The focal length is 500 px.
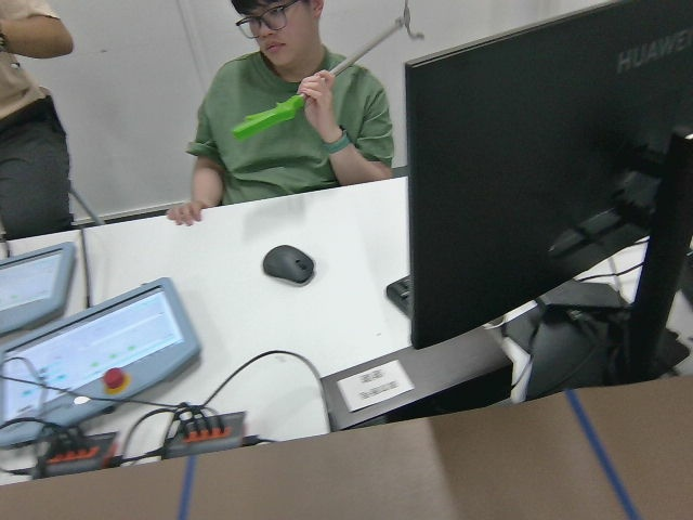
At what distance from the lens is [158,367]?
0.725 meters

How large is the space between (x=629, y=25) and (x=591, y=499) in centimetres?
41.1

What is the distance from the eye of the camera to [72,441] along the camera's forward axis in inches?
24.44

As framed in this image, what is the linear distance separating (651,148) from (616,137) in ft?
0.224

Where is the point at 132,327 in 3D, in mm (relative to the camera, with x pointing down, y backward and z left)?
(111, -800, 344)

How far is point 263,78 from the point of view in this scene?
1.215 metres

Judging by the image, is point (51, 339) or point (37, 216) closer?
point (51, 339)

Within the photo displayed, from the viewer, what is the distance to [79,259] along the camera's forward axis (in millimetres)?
1013

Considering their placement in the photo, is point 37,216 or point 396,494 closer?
point 396,494

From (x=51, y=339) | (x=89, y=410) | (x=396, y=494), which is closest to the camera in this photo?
(x=396, y=494)

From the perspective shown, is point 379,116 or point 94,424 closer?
point 94,424

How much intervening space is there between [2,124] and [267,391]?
1.161m

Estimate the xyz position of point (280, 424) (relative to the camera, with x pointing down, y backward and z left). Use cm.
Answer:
(21.8, -65.7, 8.8)

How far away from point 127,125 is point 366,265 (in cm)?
173.9

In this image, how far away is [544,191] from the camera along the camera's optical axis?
487 millimetres

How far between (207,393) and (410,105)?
52.4cm

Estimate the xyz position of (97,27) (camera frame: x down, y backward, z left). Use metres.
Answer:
(-0.901, -1.947, 0.975)

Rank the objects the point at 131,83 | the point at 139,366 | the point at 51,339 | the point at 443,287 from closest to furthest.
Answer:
the point at 443,287, the point at 139,366, the point at 51,339, the point at 131,83

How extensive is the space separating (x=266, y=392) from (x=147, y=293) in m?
0.308

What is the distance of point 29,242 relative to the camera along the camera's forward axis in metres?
1.096

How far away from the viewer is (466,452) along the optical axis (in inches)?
19.04

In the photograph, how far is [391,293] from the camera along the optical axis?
80.8 centimetres

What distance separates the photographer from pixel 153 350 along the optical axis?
0.753 metres
